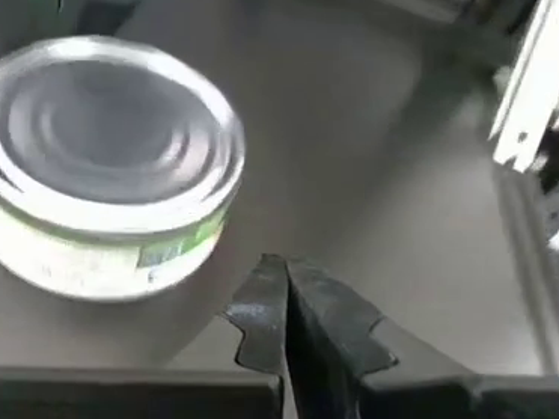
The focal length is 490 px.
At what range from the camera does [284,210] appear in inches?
7.65

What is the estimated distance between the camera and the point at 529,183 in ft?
0.911

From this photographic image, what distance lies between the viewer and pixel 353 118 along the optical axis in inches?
10.09

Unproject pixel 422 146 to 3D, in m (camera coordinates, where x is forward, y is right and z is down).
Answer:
(0.263, 0.074, -0.033)

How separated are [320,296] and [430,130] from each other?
0.214 m

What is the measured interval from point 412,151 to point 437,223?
0.155 ft

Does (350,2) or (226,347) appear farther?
(350,2)

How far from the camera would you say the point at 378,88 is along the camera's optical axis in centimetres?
28.9

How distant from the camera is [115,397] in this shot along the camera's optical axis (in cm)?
3.6

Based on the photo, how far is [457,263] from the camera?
0.698 ft

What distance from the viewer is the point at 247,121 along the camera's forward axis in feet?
0.730

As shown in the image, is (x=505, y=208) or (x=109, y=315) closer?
(x=109, y=315)

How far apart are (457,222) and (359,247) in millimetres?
62

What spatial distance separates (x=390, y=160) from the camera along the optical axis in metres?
0.244

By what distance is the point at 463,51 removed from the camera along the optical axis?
0.351 metres

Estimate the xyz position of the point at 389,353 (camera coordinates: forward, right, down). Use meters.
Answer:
(0.066, 0.014, 0.019)

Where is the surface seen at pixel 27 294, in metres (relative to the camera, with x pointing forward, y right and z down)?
(0.135, -0.073, 0.025)

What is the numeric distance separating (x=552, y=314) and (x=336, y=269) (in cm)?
9.7

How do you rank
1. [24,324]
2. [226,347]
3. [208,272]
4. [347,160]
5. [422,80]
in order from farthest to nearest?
[422,80], [347,160], [208,272], [24,324], [226,347]

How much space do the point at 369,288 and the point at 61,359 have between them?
0.357ft

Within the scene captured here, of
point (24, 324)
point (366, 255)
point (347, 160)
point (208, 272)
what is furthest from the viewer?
point (347, 160)

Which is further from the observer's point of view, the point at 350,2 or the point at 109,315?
the point at 350,2

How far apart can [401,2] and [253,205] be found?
228mm
